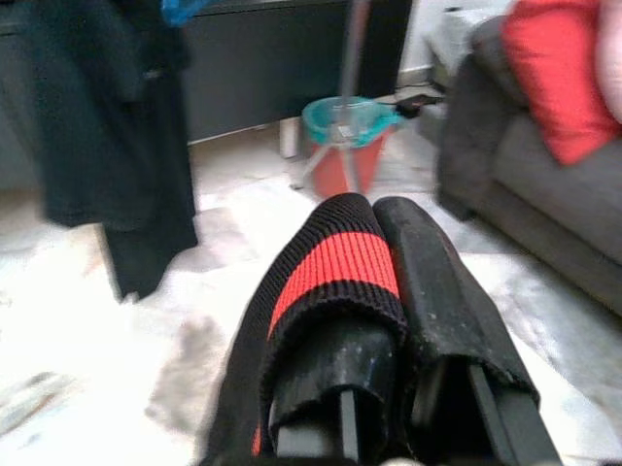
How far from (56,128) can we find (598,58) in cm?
96.6

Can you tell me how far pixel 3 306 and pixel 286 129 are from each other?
3.006ft

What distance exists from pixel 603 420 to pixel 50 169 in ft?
3.603

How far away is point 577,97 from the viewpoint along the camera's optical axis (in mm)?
814

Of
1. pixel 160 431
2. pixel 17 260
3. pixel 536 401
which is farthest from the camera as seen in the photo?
pixel 17 260

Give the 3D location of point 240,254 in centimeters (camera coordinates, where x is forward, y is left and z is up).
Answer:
(108.5, 19.9, -7.2)

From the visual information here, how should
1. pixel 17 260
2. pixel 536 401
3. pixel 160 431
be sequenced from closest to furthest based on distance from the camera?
pixel 536 401
pixel 160 431
pixel 17 260

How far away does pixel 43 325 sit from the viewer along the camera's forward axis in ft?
2.931

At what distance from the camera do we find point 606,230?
834 mm

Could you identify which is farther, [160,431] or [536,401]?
[160,431]

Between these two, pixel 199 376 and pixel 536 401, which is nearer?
pixel 536 401

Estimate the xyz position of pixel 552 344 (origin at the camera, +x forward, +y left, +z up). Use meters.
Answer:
(0.929, -0.565, -0.273)

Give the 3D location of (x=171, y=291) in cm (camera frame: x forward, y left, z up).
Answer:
(98.2, 35.2, -15.8)

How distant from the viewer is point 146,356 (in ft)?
2.799

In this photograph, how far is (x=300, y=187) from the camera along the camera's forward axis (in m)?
1.313

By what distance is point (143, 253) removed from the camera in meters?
0.782

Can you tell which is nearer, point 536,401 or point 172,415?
point 536,401

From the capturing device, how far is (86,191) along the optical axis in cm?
55.5

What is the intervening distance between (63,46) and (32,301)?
0.717 m

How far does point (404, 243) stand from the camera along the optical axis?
0.068 m

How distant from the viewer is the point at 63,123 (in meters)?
0.493

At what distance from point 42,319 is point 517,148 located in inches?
46.56

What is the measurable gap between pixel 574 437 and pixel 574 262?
0.379 metres
